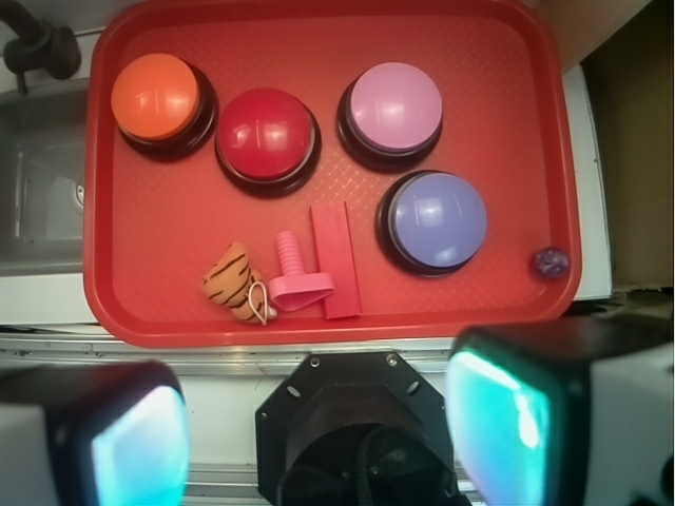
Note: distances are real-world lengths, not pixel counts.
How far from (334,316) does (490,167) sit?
183 mm

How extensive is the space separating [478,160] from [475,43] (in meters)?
0.107

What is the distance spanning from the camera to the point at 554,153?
284mm

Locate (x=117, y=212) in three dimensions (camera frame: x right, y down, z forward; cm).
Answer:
(-16.5, -3.7, 27.6)

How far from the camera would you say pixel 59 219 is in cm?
28.9

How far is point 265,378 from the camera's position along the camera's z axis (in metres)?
0.275

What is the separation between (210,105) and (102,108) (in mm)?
89

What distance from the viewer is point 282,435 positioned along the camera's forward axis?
0.249 m

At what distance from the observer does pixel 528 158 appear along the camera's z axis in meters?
0.293

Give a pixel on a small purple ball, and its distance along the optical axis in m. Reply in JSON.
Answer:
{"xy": [547, 263], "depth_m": 0.276}

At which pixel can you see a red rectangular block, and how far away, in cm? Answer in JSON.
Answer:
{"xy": [338, 260], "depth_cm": 27.1}

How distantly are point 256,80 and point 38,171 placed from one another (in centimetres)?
21.1

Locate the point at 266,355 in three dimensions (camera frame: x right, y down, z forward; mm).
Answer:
(-42, 76, 271)

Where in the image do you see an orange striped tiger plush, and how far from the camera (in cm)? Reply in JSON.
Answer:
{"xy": [233, 281], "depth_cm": 24.2}

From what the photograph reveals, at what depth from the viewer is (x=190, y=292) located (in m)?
0.275

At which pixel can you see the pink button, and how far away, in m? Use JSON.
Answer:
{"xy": [392, 109], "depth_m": 0.253}

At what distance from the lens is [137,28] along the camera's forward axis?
0.281 metres

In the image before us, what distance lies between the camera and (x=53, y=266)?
283 mm

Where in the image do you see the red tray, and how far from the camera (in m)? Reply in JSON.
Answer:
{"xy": [526, 127], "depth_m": 0.293}
